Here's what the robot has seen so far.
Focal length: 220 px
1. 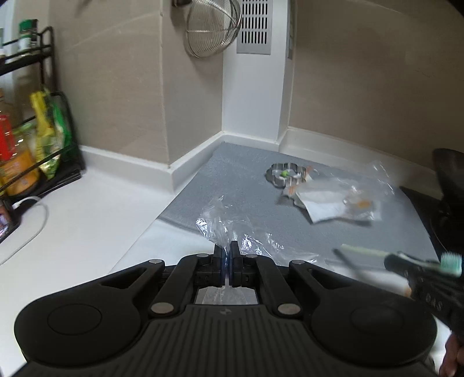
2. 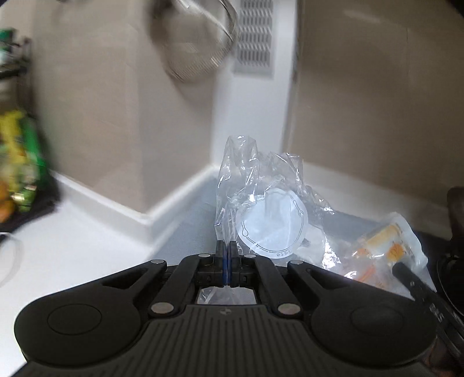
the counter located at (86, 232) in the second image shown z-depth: 32 centimeters
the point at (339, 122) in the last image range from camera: 47 centimeters
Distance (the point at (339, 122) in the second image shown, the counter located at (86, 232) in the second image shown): 60 centimeters
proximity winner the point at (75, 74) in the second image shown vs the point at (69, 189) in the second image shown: the point at (75, 74) in the second image shown
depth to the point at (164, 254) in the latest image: 29 centimeters
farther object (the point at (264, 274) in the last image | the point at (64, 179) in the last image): the point at (64, 179) in the last image
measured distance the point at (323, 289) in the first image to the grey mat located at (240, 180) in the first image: 37 centimeters
